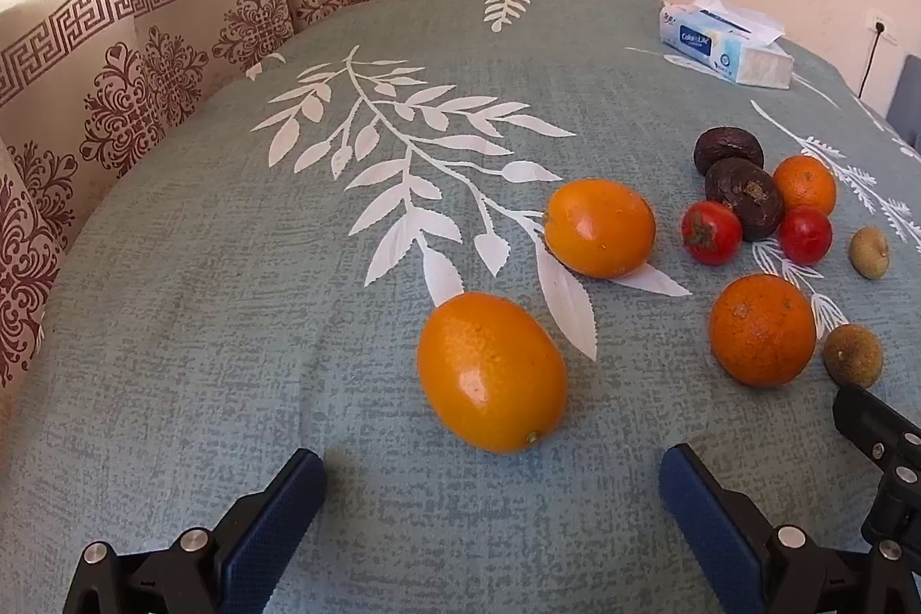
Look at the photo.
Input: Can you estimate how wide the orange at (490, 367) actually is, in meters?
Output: 0.035 m wide.
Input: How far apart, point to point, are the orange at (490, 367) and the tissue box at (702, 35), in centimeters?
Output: Roughly 40.7 cm.
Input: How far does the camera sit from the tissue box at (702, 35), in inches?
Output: Estimated at 11.1 in.
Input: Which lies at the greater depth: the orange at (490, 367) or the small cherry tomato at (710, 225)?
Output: The small cherry tomato is further away.
